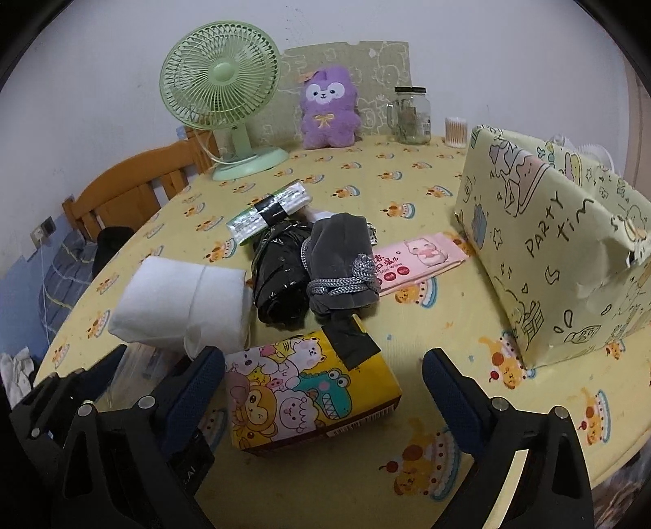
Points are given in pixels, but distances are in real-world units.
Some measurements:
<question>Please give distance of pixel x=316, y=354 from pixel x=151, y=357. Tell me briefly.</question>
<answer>Best guess: 11.1cm.</answer>
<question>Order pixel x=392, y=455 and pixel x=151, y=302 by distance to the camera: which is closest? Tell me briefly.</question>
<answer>Pixel x=392, y=455 is closer to the camera.</answer>
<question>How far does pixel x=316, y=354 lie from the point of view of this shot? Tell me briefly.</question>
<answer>Its depth is about 11.4cm.</answer>
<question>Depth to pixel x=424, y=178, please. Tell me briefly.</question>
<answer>Estimated at 32.4cm.</answer>
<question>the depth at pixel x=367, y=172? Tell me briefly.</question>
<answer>About 35.7cm from the camera.</answer>
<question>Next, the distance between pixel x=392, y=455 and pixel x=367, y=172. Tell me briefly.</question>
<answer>About 36.3cm, straight-line.</answer>
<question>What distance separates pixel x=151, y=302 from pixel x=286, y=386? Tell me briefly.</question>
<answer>About 9.4cm, straight-line.</answer>
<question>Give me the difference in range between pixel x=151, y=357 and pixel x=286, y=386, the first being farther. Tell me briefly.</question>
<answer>2.7cm.</answer>
